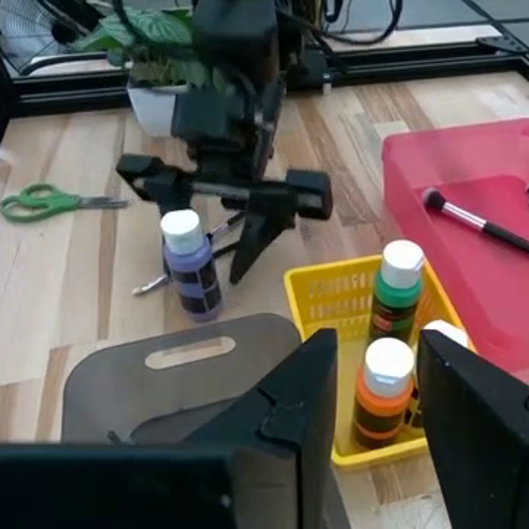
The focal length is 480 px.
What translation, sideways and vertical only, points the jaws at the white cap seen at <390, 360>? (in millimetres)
20 mm to the right / 86 mm down
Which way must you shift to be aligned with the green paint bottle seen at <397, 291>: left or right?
right
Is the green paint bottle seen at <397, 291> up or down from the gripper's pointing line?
down
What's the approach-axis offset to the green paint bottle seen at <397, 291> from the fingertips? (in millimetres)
205 mm
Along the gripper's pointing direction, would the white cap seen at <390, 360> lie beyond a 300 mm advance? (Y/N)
N
